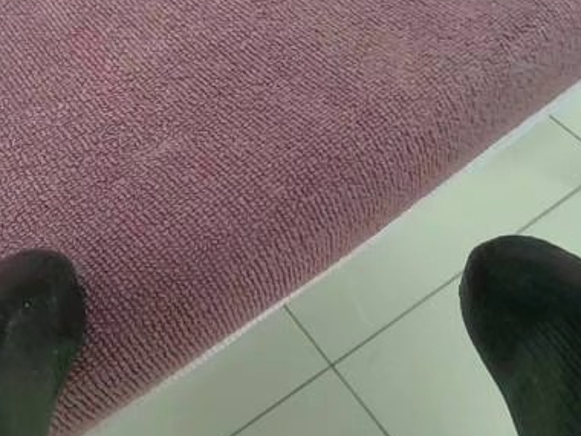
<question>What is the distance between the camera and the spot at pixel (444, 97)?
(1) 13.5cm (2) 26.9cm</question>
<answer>1</answer>
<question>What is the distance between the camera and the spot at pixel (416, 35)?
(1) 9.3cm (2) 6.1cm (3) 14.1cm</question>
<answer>3</answer>
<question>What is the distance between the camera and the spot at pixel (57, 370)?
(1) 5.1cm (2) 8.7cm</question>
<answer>2</answer>
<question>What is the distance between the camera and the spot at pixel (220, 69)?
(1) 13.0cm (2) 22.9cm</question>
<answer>1</answer>
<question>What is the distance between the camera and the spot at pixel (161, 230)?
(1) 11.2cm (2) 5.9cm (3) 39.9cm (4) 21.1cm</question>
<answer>1</answer>
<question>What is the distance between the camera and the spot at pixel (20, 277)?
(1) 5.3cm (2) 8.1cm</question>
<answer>2</answer>
